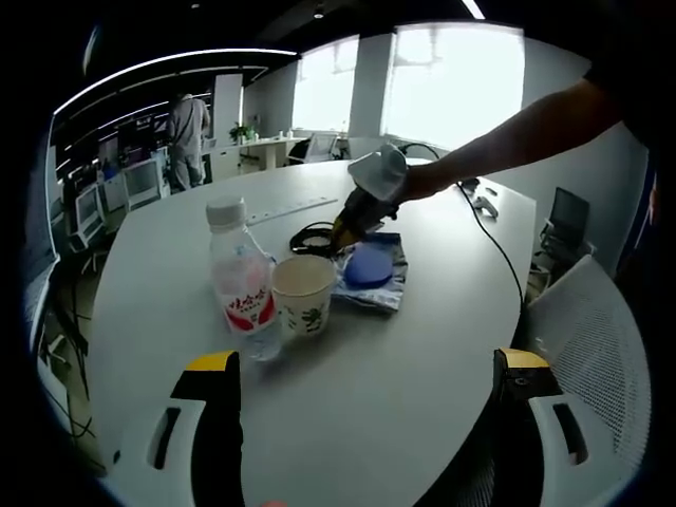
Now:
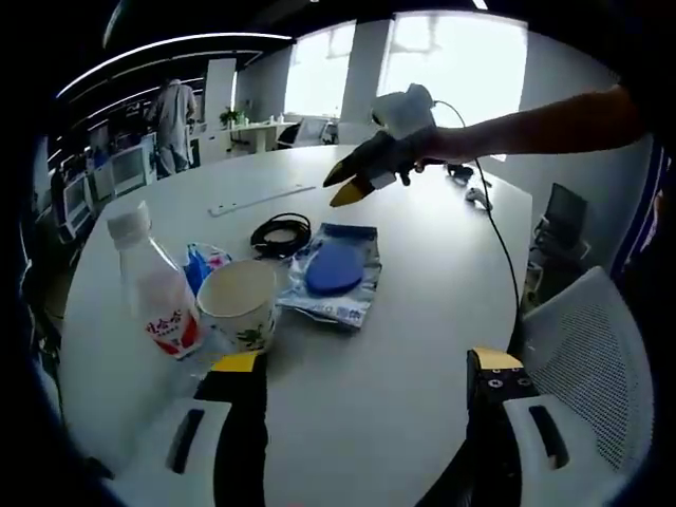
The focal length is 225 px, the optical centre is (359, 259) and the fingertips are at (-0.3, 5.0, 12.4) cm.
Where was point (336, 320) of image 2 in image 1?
[379, 305]
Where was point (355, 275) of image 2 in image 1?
[386, 271]
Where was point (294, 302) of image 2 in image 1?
[340, 292]
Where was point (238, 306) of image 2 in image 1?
[307, 288]
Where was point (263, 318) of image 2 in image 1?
[325, 299]
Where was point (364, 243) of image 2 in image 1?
[391, 246]
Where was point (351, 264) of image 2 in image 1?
[382, 263]
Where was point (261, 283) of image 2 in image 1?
[323, 270]
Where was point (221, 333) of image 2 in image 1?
[287, 313]
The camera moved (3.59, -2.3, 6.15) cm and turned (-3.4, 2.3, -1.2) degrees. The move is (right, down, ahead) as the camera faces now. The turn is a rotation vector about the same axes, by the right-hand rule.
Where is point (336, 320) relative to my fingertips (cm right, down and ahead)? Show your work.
In image 1: (379, 305)
Lens distortion: small
Without the rotation = (379, 305) rotated by (3.4, -2.3, 1.2) degrees = (369, 291)
Shift in x = 369 − 336 = 33 px
Pixels from centre = 369 − 359 = 10 px
Depth = (focal length × move right − pixels from centre × move ahead) / shift = (225 × 3.59 − 10 × 6.15) / 33 = (807.75 − 61.5) / 33 = 746.25 / 33 = 22.6 cm
Right of the camera ≈ -2.4 cm
Down from the camera ≈ 6.3 cm
From the fingertips = (right, down, depth) − fingertips = (-2.4, 6.3, 22.6) − (-0.3, 5.0, 12.4) = (-2.1, 1.3, 10.2) cm
Between the fingers? no
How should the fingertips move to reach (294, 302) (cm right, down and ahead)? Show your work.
In image 1: (340, 292)
Lens distortion: too large to triangulate
Estimated depth ≈ 24.6 cm
Right of the camera ≈ -7.5 cm
Down from the camera ≈ 4.9 cm
From the fingertips = (right, down, depth) − fingertips = (-7.5, 4.9, 24.6) − (-0.3, 5.0, 12.4) = (-7.2, -0.1, 12.2) cm
Between the fingers? no
